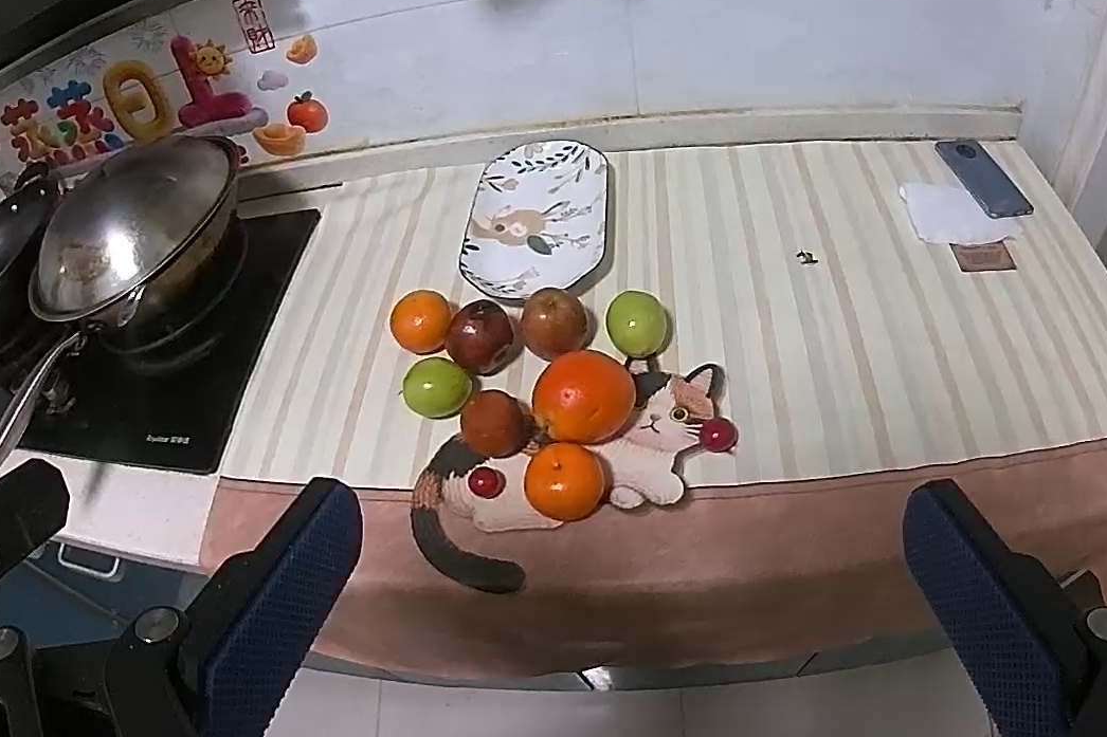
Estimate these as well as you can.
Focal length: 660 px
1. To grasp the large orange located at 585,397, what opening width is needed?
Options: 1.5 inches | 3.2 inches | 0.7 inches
3.2 inches
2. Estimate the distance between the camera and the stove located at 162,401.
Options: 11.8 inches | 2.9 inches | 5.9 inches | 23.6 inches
23.6 inches
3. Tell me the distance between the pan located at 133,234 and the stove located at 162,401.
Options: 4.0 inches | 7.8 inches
7.8 inches
